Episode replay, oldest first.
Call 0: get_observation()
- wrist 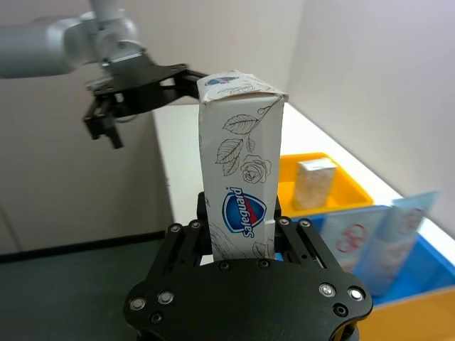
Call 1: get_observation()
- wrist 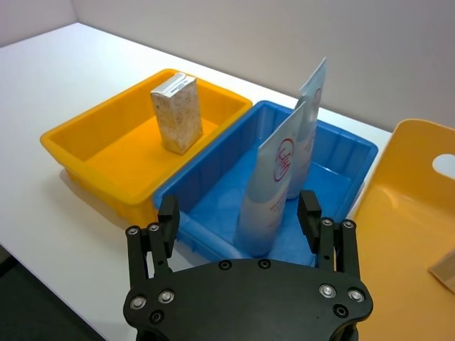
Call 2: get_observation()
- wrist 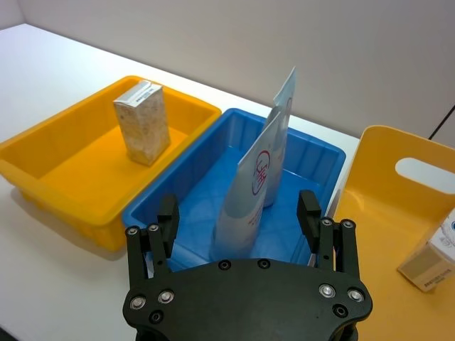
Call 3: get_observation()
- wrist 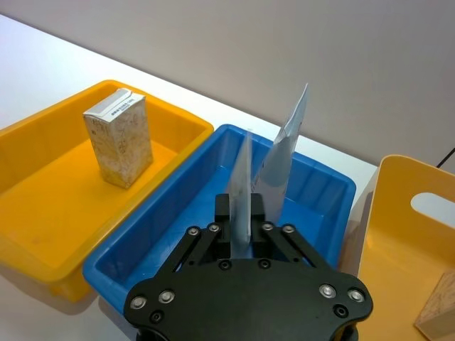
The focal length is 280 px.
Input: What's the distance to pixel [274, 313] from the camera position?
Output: roughly 0.097 meters
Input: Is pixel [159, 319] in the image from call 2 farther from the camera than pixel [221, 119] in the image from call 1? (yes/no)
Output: no
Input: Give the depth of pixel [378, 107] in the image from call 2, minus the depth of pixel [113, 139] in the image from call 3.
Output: 0.193 meters
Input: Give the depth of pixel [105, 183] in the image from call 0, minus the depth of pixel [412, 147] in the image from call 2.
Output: 0.775 meters
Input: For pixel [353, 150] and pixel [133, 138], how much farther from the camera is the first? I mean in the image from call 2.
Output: roughly 0.120 meters
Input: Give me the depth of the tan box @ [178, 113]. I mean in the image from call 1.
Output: roughly 0.375 meters
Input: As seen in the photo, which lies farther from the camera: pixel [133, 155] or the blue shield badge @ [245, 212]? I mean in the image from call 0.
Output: pixel [133, 155]
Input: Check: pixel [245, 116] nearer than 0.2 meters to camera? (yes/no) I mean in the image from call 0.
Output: yes
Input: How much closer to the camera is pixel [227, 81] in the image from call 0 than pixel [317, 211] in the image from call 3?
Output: 0.233 meters
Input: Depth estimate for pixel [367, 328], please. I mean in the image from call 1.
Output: roughly 0.274 meters
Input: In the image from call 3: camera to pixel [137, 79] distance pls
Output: roughly 0.521 meters
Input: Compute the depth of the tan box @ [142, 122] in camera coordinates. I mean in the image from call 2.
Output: roughly 0.351 meters
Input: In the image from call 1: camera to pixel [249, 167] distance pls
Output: roughly 0.418 meters
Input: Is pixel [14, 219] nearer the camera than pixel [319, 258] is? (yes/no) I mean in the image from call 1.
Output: no
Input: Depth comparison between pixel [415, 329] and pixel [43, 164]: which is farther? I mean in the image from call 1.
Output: pixel [43, 164]
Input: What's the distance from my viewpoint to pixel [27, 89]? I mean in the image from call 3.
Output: roughly 0.454 meters
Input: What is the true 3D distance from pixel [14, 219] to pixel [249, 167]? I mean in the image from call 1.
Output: roughly 0.314 meters
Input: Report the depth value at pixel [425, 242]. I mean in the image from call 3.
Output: roughly 0.330 meters
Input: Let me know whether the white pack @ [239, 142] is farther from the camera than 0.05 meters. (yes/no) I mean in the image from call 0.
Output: yes
